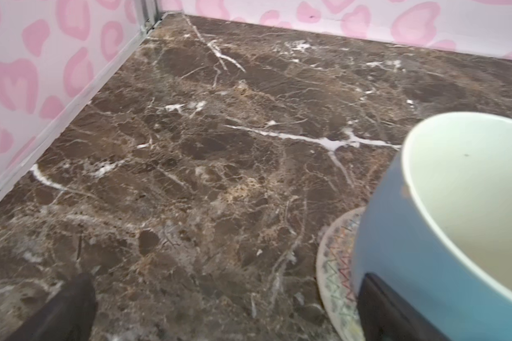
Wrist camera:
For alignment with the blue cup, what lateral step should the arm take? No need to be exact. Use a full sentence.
The arm's lateral step to align the jaws with the blue cup is 14 centimetres to the right.

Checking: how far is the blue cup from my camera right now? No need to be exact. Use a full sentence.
The range from the camera to the blue cup is 14 centimetres.

